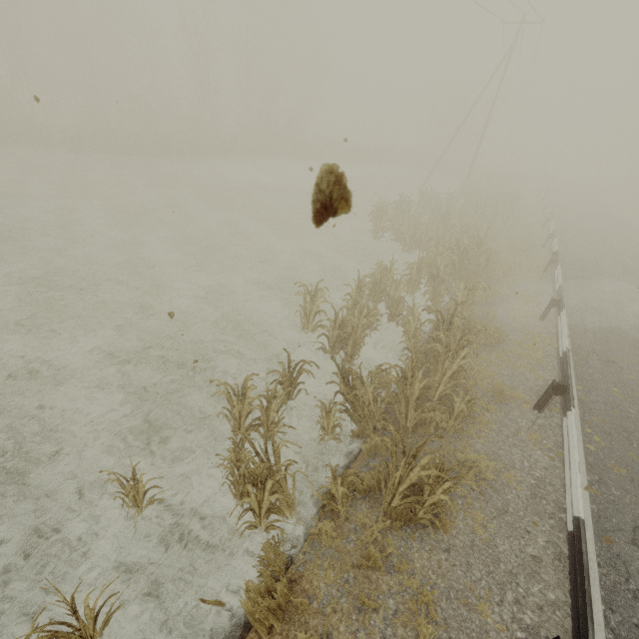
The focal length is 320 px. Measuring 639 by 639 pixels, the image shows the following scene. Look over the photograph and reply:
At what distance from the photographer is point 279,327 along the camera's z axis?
9.86 m

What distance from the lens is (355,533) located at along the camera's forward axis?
15.9 feet

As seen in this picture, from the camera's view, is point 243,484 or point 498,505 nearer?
point 243,484

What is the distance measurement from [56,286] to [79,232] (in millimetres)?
4578

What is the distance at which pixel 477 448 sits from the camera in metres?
6.41

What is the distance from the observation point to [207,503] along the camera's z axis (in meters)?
5.41

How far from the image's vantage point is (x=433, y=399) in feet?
24.1

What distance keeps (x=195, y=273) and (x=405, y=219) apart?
11264 millimetres

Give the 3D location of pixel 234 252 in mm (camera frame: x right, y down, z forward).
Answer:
(-3728, -2943, 13953)

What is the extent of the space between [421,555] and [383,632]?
1.11 meters

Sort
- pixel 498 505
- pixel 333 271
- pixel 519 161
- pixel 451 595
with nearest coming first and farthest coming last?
pixel 451 595 → pixel 498 505 → pixel 333 271 → pixel 519 161

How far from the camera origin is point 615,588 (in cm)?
453

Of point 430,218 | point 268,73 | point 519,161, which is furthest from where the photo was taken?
point 519,161

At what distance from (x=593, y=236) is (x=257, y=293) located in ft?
77.5

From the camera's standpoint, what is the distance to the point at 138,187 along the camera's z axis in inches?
761

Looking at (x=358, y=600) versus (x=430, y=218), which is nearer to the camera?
(x=358, y=600)

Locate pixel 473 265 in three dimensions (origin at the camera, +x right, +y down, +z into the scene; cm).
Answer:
(736, -260, 1525)

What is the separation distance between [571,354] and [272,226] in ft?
46.1

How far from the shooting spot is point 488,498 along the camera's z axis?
557cm

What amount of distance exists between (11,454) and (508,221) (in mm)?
21569

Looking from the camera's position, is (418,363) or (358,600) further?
(418,363)
